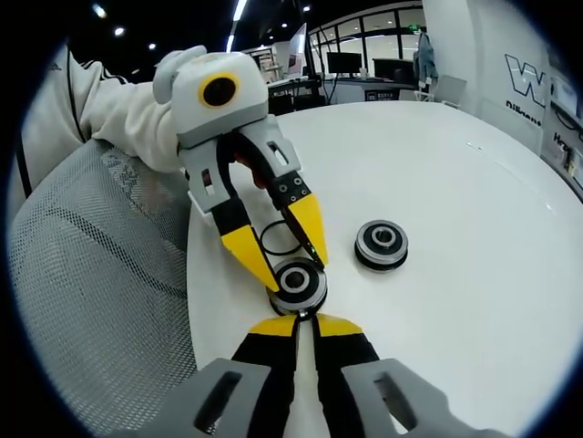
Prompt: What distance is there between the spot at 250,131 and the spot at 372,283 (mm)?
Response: The distance separating the spot at 250,131 and the spot at 372,283 is roughly 149 millimeters.

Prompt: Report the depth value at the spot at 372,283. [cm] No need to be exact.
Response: From the lens, the spot at 372,283 is about 13 centimeters away.

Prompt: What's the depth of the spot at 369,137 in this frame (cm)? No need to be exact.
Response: The distance between the lens and the spot at 369,137 is 33 centimeters.

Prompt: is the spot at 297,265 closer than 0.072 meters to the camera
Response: No.

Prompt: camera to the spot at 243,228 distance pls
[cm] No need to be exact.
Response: From the viewpoint of this photo, the spot at 243,228 is 12 centimeters away.

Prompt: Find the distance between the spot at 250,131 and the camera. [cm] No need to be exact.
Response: The spot at 250,131 appears at a camera distance of 14 centimeters.

